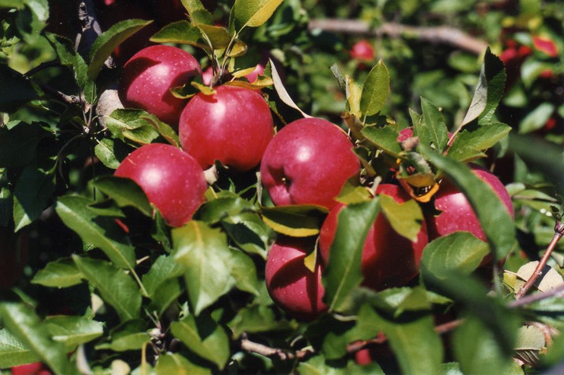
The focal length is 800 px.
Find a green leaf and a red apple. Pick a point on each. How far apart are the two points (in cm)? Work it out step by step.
Green leaf: pixel (479, 203), depth ≈ 49.8 cm
Red apple: pixel (381, 247), depth ≈ 55.2 cm
Offset across the image ≈ 6.3 cm
Depth offset = 55.2 − 49.8 = 5.4 cm
Straight-line distance = √(offset across the image² + depth offset²) = √(6.3² + 5.4²) = 8.3 cm
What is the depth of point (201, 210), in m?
0.568
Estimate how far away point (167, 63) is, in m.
0.632
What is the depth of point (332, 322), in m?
0.544
